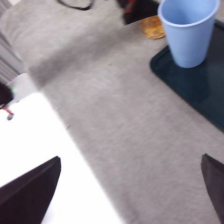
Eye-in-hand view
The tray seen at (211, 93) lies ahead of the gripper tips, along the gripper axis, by 0.232 meters.
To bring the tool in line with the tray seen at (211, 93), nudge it right.
